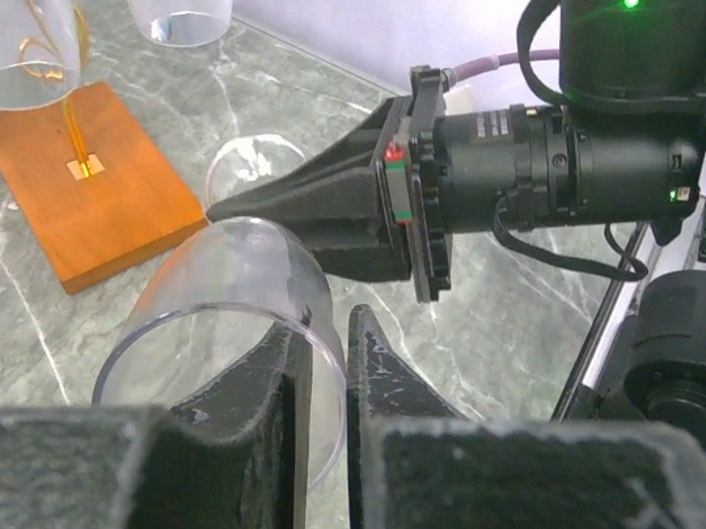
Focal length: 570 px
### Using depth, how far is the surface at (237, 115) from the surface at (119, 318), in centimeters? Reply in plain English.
The direct distance between the surface at (237, 115) and the surface at (119, 318) works out to 24.9 centimeters.

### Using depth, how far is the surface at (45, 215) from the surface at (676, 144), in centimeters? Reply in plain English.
The direct distance between the surface at (45, 215) and the surface at (676, 144) works out to 43.5 centimeters.

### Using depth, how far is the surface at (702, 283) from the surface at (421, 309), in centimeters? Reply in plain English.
The direct distance between the surface at (702, 283) and the surface at (421, 309) works out to 20.0 centimeters.

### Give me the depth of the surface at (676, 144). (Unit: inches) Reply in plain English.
Along the camera's viewing axis, the surface at (676, 144) is 8.9 inches out.

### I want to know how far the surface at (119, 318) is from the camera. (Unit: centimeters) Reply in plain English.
The distance between the lens and the surface at (119, 318) is 41.8 centimeters.

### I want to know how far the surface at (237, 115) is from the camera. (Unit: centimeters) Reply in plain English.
From where the picture was taken, the surface at (237, 115) is about 56.9 centimeters away.

